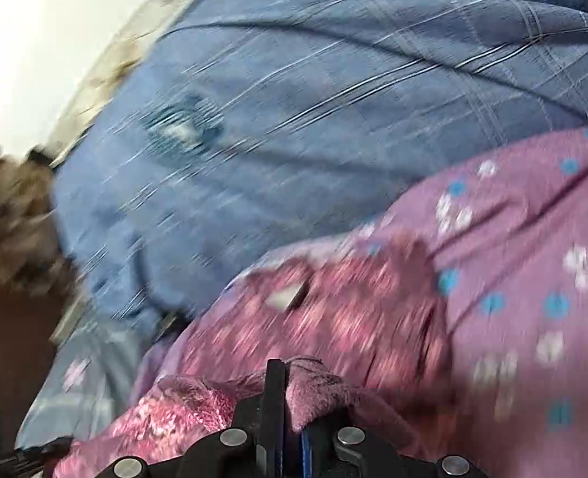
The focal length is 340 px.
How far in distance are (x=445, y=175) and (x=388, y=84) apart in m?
0.131

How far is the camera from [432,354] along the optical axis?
264 millimetres

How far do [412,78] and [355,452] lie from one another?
40.6 cm

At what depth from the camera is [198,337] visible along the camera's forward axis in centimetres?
57.3

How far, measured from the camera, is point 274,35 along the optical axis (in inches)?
15.84

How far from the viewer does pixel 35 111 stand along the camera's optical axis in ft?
2.554

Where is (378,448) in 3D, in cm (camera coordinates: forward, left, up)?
(6.9, -2.1, -5.0)

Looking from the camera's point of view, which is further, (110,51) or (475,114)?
(110,51)

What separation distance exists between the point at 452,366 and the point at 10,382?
0.943 meters

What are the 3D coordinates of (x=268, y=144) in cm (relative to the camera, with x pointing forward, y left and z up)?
(46.6, 3.5, 13.3)

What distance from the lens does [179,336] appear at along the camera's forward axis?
0.635 metres

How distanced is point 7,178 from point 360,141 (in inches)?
35.99

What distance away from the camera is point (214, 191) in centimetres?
52.2

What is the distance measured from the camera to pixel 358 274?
396mm

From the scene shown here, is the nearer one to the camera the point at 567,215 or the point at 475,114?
the point at 567,215

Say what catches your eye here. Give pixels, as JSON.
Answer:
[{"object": "lilac sheet", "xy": [584, 316]}]

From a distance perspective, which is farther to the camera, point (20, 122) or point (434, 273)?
point (20, 122)

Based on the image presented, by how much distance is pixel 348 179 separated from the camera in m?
0.447
